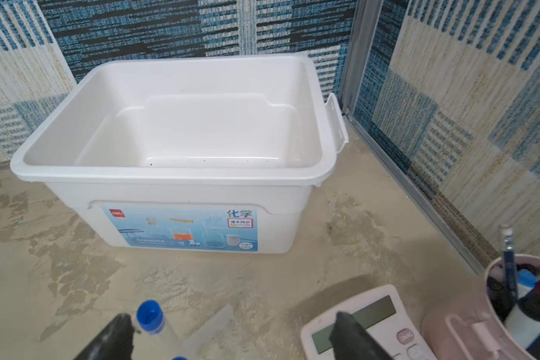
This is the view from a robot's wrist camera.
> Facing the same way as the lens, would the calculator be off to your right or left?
right
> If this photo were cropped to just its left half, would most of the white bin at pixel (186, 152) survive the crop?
yes
